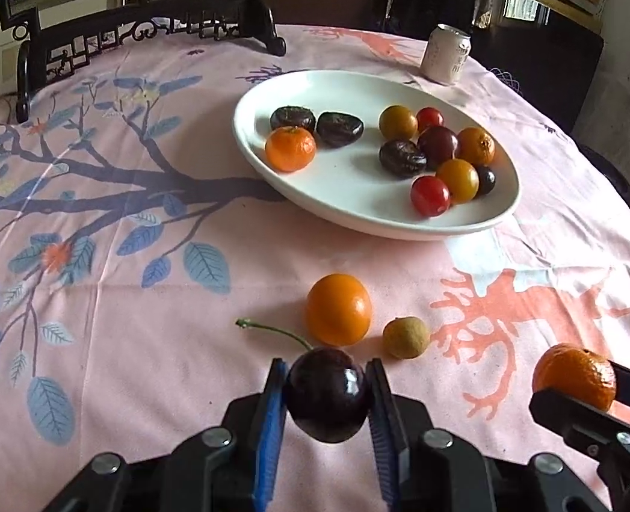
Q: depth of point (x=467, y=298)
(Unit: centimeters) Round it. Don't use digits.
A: Twenty-four centimetres.
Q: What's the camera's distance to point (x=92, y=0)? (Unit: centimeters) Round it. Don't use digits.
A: Eighty-one centimetres.
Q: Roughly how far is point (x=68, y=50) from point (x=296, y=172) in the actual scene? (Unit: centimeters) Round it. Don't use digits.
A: Forty centimetres.
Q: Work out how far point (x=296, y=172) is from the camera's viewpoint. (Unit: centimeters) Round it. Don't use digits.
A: Twenty-eight centimetres.
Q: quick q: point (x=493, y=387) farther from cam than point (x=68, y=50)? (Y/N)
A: N.
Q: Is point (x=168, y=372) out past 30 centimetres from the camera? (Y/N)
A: N.
